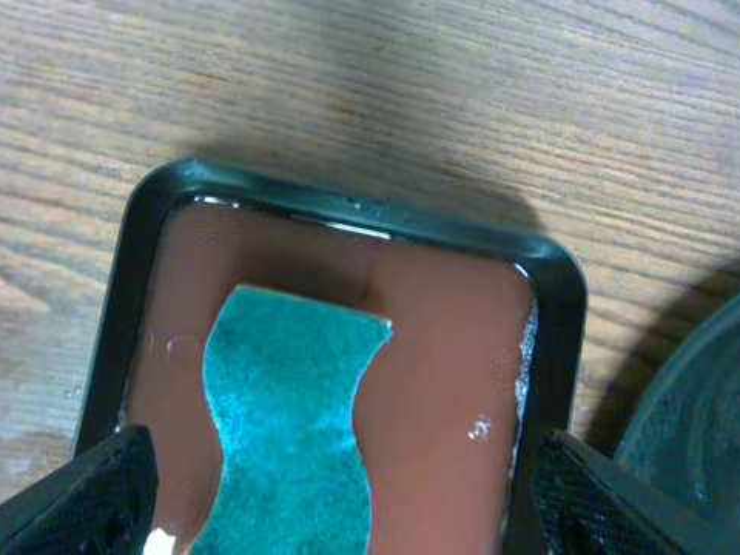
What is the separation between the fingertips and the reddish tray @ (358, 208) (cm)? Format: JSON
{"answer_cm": 13.2}
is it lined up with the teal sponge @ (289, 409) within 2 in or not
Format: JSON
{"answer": false}
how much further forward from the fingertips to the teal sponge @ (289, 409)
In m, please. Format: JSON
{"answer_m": 0.084}
